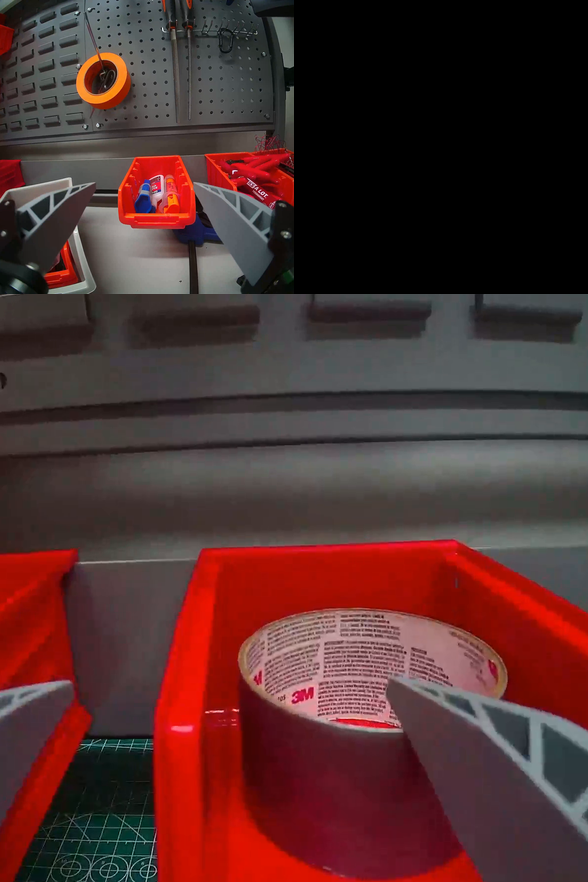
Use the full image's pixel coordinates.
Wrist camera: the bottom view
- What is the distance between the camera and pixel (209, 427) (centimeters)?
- Roughly 20.9 cm from the viewpoint.
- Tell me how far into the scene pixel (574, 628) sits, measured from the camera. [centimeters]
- Roughly 12.2 cm from the viewpoint.
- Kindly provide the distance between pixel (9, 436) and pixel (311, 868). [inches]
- roughly 8.3 in
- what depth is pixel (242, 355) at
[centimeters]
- The camera is 19.8 cm from pixel (242, 355).
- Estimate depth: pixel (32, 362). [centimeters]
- Depth: 18.8 cm.
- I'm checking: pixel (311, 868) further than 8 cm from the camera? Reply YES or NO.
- YES
